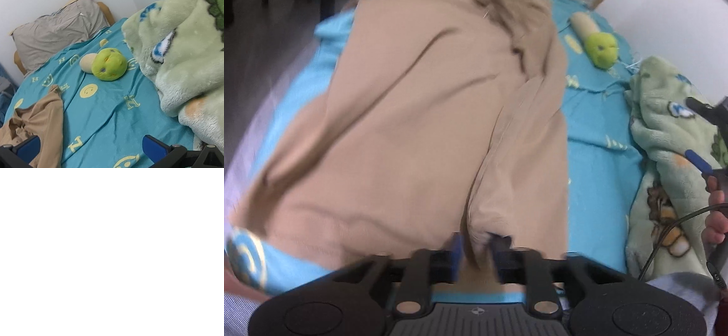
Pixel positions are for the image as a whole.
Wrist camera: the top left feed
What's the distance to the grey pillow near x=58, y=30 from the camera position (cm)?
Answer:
99.4 cm.
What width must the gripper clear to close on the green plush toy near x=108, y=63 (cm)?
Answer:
10.7 cm.
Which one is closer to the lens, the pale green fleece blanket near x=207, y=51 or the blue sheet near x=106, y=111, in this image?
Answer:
The pale green fleece blanket.
